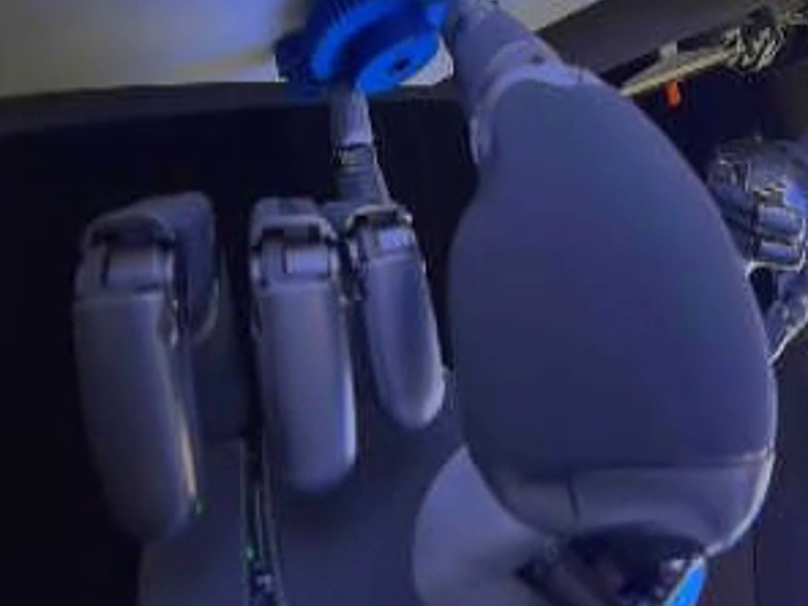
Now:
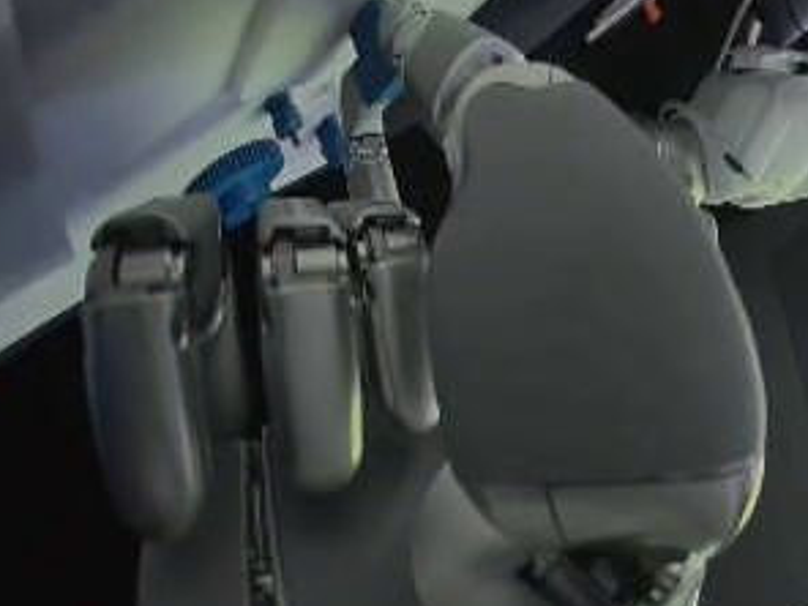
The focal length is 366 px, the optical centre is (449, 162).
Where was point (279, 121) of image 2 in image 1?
out of view
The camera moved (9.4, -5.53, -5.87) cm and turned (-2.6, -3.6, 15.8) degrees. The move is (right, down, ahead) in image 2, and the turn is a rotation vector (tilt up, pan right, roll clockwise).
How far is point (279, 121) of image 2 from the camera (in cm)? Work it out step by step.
Match in image 1: out of view, so can't triangulate
Estimated depth: about 15.7 cm
